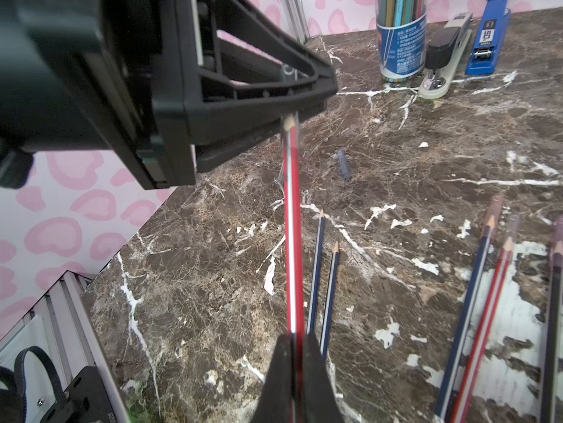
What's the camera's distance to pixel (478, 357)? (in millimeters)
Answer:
164 mm.
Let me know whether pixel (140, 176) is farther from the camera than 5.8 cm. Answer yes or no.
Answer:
Yes.
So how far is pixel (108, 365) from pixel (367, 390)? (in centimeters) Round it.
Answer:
31 cm.
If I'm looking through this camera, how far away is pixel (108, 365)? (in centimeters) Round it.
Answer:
30 cm.
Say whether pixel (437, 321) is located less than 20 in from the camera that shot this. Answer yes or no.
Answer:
Yes.
